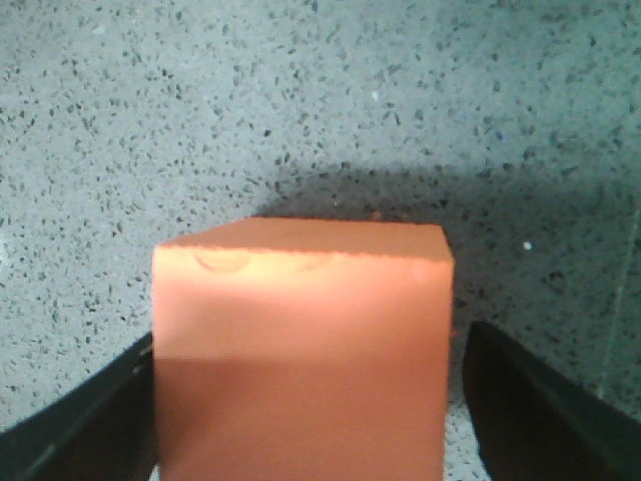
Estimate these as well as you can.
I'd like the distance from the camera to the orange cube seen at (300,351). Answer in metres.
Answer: 0.096 metres
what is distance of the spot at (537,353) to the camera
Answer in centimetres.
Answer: 14.6 centimetres
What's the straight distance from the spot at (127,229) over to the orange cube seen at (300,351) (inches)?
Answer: 3.8 inches
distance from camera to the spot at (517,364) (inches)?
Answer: 3.7 inches
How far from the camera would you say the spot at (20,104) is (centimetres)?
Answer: 16.9 centimetres
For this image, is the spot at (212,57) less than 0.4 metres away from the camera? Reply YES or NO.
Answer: YES
